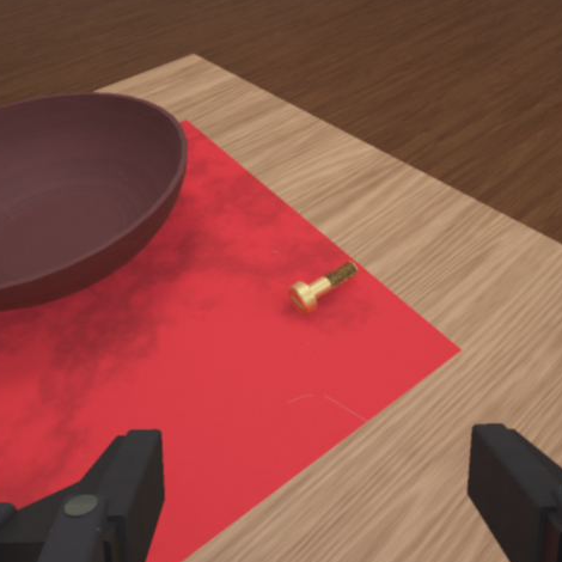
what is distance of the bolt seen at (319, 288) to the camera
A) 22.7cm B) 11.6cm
A) 22.7cm
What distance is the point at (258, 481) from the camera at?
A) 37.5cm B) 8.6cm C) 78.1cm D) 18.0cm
D) 18.0cm
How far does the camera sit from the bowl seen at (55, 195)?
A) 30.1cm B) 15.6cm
A) 30.1cm
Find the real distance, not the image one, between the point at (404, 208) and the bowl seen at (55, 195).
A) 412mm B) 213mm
B) 213mm
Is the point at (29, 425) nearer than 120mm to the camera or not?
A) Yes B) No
B) No
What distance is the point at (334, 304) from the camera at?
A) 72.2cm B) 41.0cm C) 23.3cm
C) 23.3cm
